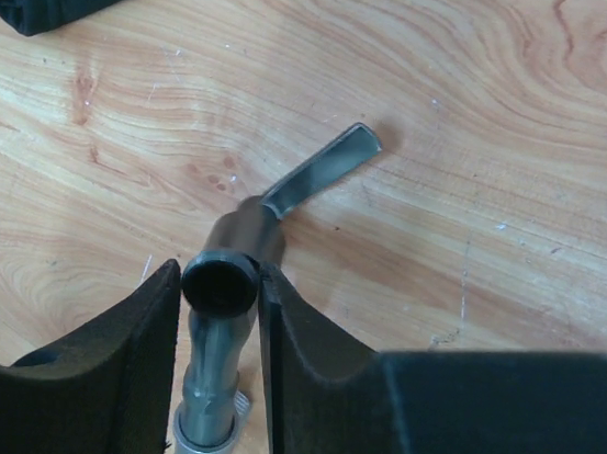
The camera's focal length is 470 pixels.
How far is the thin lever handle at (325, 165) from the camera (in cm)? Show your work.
Physical size ≈ 4.9 cm
Edge pixels: (266, 206), (373, 134)
Size in the image = sqrt((373 - 266)^2 + (206 - 134)^2) = 129 px
Depth = focal length * physical size / size in the image = 470 * 4.9 / 129 = 17.9 cm
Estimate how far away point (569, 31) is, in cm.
14.8
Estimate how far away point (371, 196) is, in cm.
18.1
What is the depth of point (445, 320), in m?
0.173
